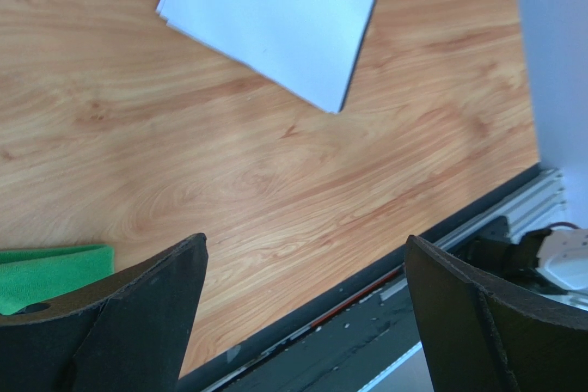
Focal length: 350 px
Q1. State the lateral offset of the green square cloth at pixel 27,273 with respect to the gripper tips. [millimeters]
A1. Left: 222 mm

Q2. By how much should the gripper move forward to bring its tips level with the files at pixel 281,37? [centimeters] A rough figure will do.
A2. 31 cm

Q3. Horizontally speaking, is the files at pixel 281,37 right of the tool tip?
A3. Nope

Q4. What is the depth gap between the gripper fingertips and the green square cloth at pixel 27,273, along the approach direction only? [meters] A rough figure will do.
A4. 0.05 m

